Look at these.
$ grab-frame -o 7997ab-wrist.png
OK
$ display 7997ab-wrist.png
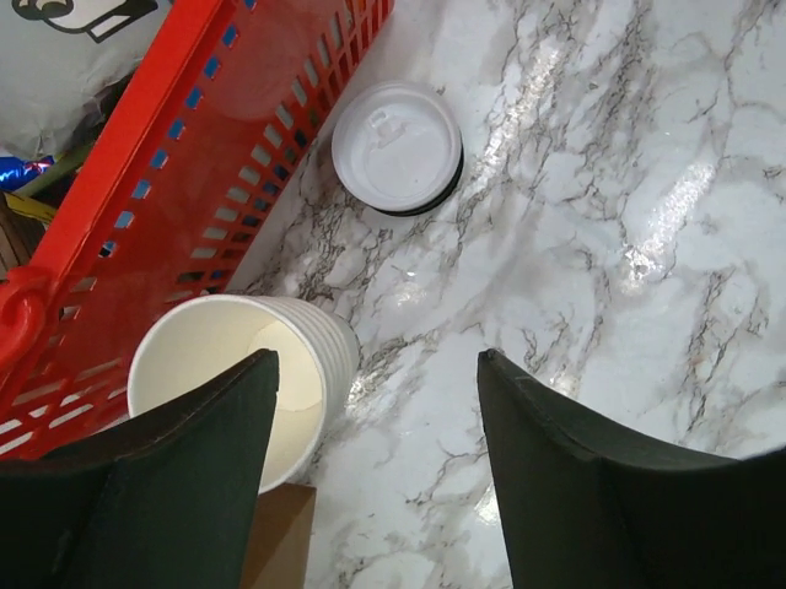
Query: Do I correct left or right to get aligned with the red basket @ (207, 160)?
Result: Left.
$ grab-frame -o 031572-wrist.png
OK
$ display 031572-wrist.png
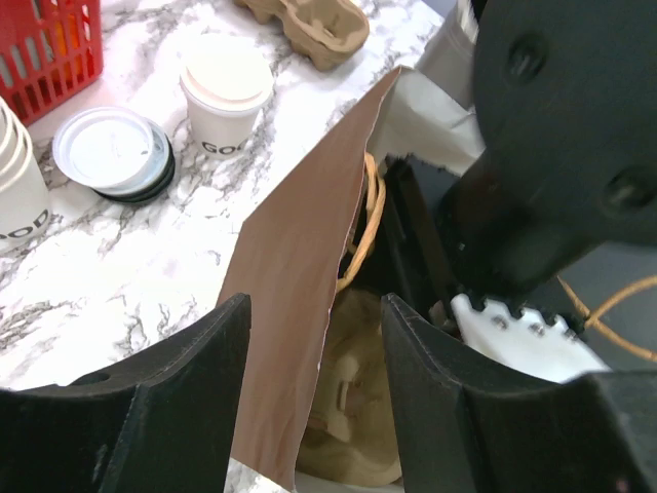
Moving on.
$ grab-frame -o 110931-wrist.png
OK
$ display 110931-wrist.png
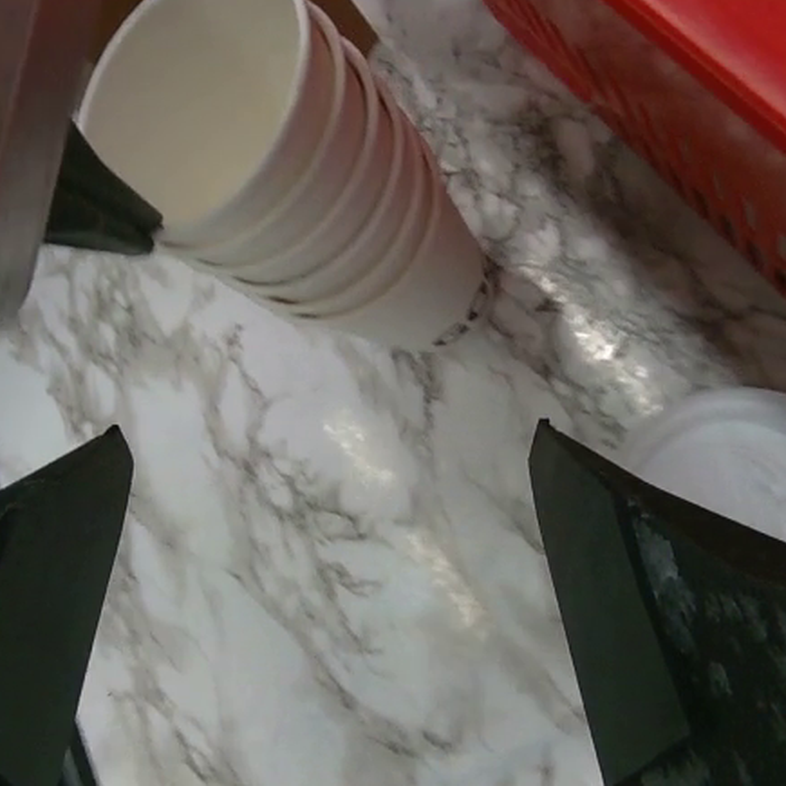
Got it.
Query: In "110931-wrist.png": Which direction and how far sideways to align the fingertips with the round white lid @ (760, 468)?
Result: Right 15.4 cm.
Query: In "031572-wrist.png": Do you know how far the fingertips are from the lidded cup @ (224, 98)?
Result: 29.3 cm.
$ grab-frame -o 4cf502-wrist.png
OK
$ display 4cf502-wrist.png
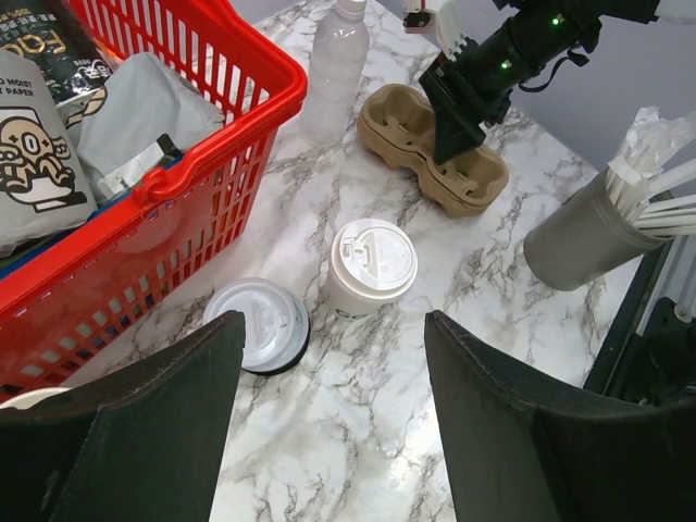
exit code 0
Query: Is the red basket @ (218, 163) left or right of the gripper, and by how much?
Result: Left 8.3 cm.
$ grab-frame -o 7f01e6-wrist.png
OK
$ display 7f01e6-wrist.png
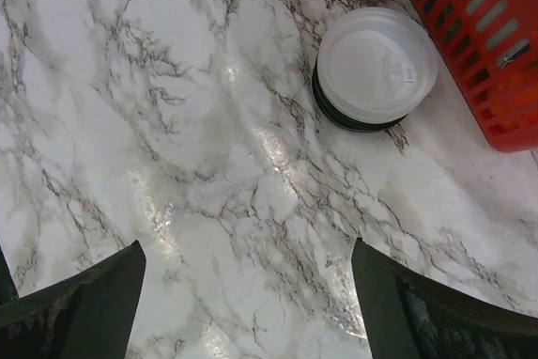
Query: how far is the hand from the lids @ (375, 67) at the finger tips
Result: 22.1 cm.
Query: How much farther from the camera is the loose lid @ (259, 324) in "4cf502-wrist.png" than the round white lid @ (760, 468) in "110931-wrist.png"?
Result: 17.8 cm.
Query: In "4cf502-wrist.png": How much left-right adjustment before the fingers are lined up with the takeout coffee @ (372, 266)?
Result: Right 2.7 cm.
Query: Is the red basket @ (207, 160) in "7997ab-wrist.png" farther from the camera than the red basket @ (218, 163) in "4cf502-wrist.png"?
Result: No.
